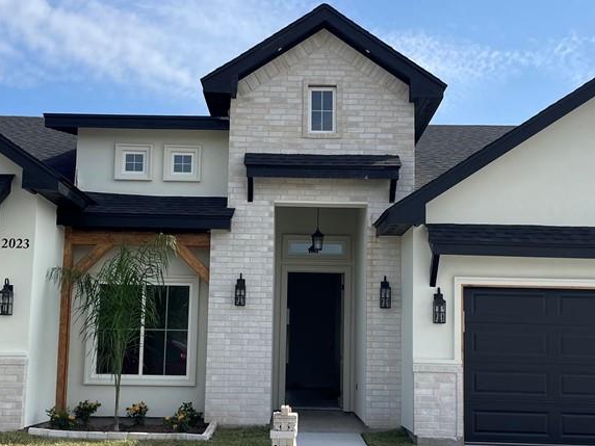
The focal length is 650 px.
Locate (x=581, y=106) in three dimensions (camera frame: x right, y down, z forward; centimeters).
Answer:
(418, -170, 972)

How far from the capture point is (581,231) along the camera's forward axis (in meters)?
9.32

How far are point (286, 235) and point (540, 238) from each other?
206 inches

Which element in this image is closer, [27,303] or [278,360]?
[27,303]

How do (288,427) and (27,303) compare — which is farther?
(27,303)

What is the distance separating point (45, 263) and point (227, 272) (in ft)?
9.42

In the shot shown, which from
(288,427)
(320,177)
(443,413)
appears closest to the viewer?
(288,427)

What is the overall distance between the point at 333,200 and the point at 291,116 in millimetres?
1615

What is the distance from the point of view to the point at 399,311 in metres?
10.6

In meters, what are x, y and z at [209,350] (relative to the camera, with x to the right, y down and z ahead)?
(-1.44, 2.10, 10.45)

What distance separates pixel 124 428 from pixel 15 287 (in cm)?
270

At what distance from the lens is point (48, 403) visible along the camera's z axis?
1025cm

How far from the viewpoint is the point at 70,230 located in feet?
35.8

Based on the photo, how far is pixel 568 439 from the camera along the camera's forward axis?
8.98 m

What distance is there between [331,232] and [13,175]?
595 cm

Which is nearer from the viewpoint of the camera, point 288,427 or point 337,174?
point 288,427

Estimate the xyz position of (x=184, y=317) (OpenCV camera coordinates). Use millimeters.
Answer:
(-1975, 1660, 11190)

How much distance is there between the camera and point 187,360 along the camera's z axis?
36.1 ft

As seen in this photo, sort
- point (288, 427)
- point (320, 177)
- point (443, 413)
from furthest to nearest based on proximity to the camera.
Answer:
point (320, 177) → point (443, 413) → point (288, 427)

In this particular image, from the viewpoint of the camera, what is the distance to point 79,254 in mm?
11207

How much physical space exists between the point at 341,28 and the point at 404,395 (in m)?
6.10

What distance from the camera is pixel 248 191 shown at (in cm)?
1094

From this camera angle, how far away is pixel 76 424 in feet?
31.6
